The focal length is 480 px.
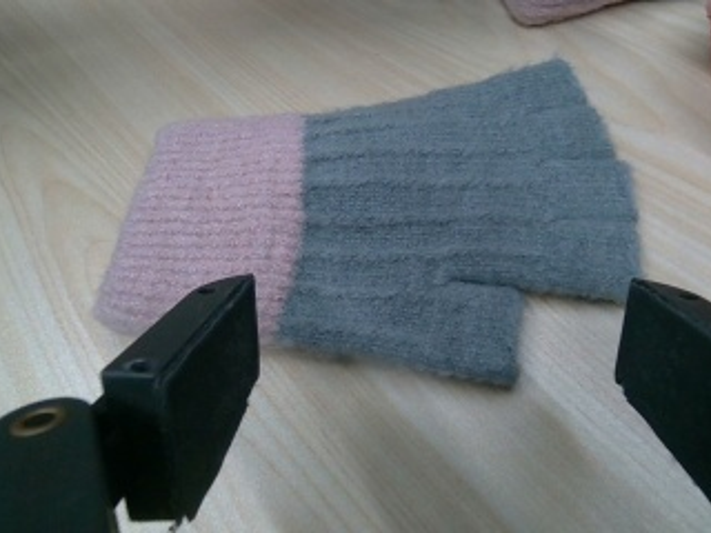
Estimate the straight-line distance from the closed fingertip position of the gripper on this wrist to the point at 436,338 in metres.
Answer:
0.021

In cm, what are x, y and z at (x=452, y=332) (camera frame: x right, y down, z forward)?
(2.6, 1.8, 12.9)

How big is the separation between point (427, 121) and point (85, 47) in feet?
0.550

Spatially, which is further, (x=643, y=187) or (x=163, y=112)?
(x=163, y=112)

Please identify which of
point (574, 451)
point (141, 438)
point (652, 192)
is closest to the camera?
point (141, 438)

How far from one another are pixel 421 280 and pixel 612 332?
55 millimetres

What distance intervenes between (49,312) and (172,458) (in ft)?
0.395

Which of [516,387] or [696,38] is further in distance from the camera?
[696,38]

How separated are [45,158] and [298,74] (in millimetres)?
103

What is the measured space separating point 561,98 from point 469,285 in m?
0.080

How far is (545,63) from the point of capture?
175mm

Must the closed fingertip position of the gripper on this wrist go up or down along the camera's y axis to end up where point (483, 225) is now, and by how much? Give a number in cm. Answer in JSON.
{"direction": "up", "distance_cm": 1.9}

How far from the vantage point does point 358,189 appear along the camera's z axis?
149mm

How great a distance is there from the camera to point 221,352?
7.7 cm

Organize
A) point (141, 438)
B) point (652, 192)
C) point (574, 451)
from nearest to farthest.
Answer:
point (141, 438) < point (574, 451) < point (652, 192)

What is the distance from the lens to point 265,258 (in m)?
0.143

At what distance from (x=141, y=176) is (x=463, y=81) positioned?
0.127 metres

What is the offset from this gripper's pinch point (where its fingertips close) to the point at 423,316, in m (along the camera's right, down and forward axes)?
(0.002, 0.007, 0.020)

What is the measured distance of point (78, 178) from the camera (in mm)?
186

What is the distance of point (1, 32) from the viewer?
0.793ft

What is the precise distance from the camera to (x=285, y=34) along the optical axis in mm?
213

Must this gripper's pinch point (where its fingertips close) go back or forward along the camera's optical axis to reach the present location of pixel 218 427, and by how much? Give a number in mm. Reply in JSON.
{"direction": "back", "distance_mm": 35}

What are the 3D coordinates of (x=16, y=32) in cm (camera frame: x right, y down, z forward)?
(-16.0, -11.1, 24.0)

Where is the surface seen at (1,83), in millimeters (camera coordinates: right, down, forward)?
(-154, -80, 222)

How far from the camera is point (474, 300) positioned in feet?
0.435

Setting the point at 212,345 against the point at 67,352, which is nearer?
the point at 212,345

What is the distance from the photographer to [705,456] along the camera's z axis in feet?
0.223
